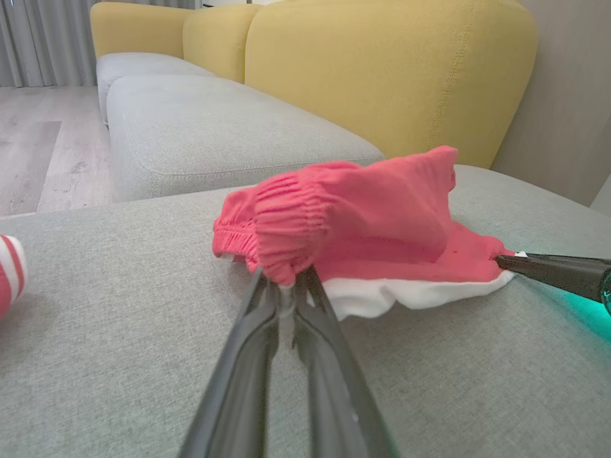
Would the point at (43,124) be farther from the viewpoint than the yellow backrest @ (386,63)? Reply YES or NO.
YES

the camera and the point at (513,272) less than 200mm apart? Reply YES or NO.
NO

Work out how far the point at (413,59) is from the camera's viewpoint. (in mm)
716mm

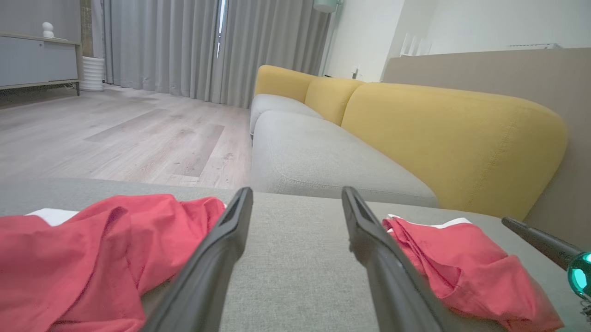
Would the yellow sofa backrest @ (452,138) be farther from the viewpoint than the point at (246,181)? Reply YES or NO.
NO

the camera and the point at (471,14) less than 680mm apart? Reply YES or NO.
NO

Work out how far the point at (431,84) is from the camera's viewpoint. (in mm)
1294mm

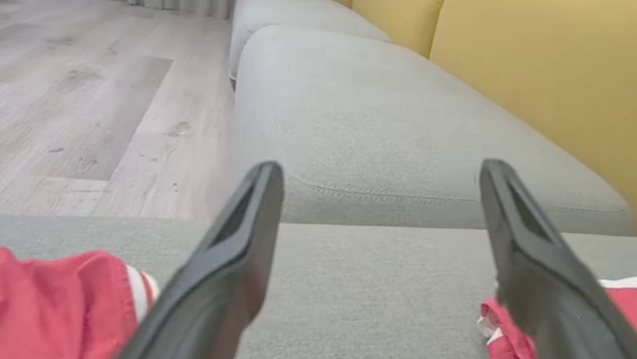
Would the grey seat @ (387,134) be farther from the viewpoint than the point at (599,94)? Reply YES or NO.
NO

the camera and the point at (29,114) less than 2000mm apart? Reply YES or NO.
YES

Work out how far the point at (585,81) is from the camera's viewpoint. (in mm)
886mm

